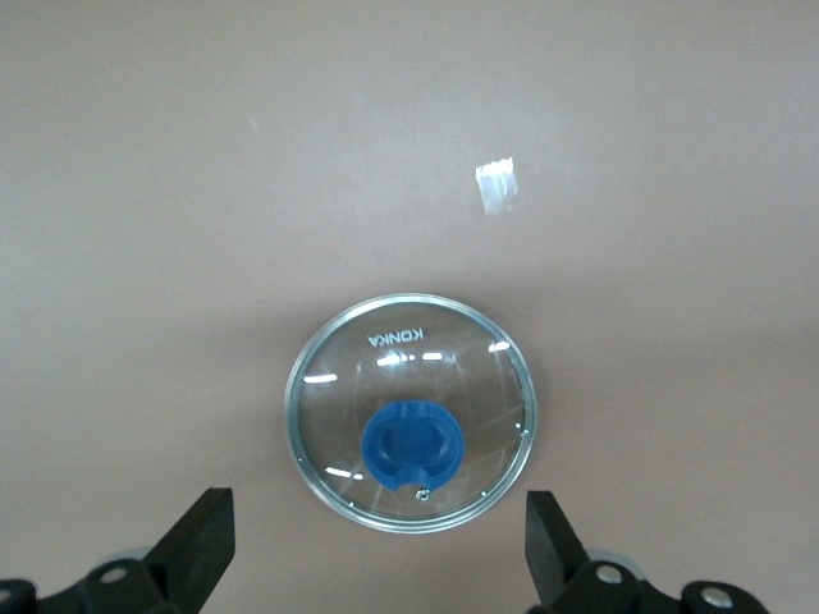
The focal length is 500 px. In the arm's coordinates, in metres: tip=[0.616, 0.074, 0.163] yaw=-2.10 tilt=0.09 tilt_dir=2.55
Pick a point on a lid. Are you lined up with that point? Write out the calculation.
Lid: pixel (411, 406)
Spot straight below the gripper: (399, 360)
Error right in the picture ≈ 0.009 m
Error up in the picture ≈ -0.021 m
Picture right, in the arm's axes = (cos(yaw), sin(yaw)) = (cos(-2.10), sin(-2.10)) = (-0.505, -0.863)
Picture up, in the arm's axes = (-sin(yaw), cos(yaw)) = (0.863, -0.505)
Move = error right × picture right + error up × picture up = 0.009 × (-0.505, -0.863) + (-0.021) × (0.863, -0.505) = (-0.023, 0.003) m
New position = tip + move = (0.616, 0.074) + (-0.023, 0.003) = (0.593, 0.077) m
Length of the move = √((-0.023)² + 0.003²) = 0.023 m
Lined up (within 0.02 m)? 0.023 ≥ 0.02, so no
